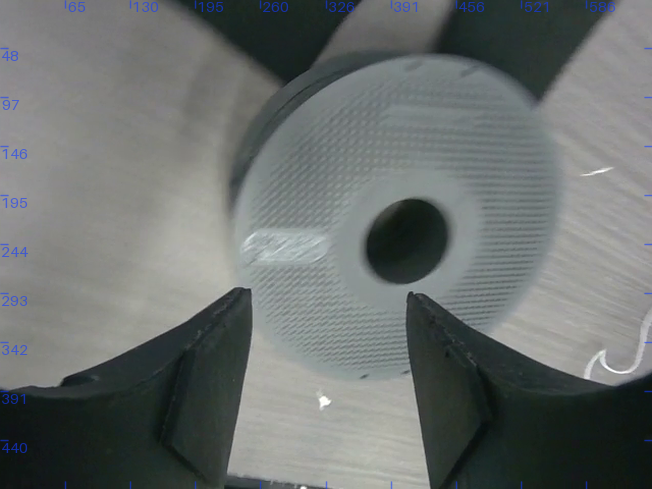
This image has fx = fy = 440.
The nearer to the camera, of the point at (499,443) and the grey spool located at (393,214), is the point at (499,443).
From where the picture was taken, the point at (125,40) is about 0.236 metres away.
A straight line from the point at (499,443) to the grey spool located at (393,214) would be 0.194 metres long.
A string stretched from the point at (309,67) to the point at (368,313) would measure 0.150 metres.
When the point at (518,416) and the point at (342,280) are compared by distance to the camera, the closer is the point at (518,416).
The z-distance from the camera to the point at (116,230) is 0.277 metres.
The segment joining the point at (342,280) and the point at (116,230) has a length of 0.146 metres.
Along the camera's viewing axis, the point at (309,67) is 0.260 metres out.
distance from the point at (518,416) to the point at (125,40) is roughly 0.258 metres
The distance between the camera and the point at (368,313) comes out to 0.264 metres.
